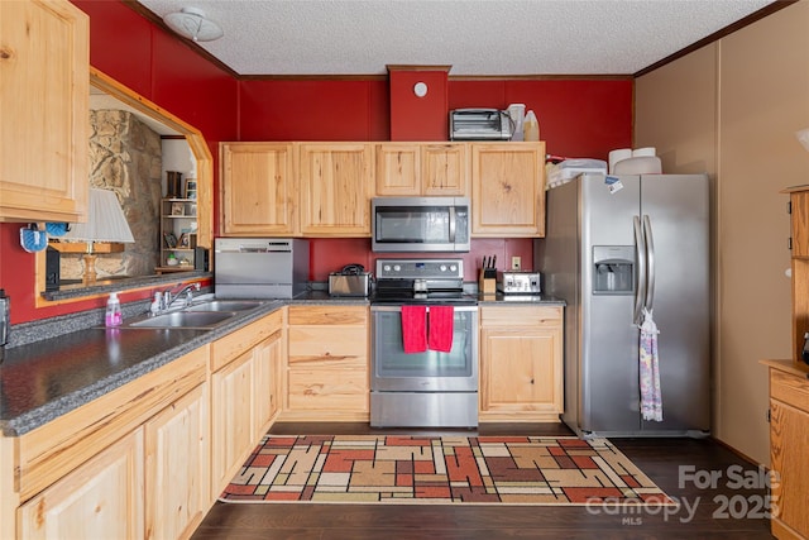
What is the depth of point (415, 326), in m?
3.146
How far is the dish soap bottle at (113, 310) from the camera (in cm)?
215.6
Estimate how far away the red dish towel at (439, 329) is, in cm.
314.6
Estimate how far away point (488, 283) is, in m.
3.658
